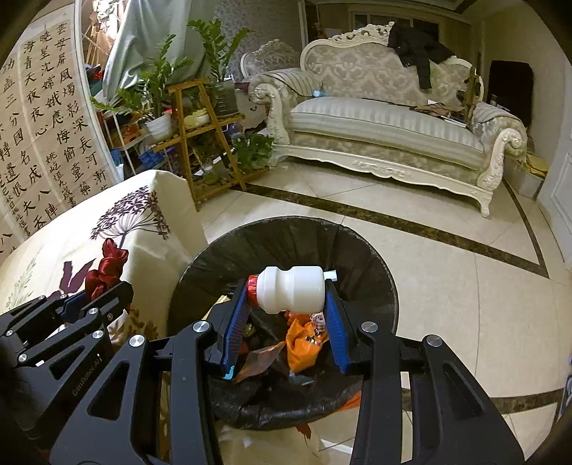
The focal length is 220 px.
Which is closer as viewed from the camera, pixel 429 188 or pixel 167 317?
pixel 167 317

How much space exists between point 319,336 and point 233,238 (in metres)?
0.183

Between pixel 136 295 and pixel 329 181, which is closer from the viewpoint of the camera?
pixel 136 295

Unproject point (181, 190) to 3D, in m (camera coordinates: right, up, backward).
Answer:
(-0.227, 0.086, -0.431)

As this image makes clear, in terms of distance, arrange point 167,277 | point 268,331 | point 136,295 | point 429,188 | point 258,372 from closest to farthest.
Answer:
1. point 136,295
2. point 258,372
3. point 167,277
4. point 268,331
5. point 429,188

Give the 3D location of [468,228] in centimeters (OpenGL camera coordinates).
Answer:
(106.8, 1.5, -97.5)

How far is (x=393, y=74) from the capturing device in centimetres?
125.7

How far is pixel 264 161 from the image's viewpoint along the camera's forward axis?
131.9 centimetres

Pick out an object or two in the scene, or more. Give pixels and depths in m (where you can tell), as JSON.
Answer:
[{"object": "wooden plant stand", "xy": [221, 135], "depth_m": 1.119}, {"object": "tiled floor", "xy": [465, 286], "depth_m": 0.730}, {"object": "bin", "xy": [368, 258], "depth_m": 0.267}, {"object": "red cap", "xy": [252, 290], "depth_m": 0.109}, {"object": "calligraphy screen", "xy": [47, 125]}, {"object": "pale sofa", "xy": [393, 125], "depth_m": 1.025}]

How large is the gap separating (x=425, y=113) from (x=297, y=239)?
4.388 ft

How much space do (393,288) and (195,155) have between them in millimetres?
1267

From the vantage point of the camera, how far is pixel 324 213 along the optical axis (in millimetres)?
1179

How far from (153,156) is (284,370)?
1.470 metres

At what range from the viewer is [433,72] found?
1.078 metres

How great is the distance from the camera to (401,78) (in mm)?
1242

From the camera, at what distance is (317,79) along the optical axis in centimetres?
154.9

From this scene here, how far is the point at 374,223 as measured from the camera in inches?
42.81

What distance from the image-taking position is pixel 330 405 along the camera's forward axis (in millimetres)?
140
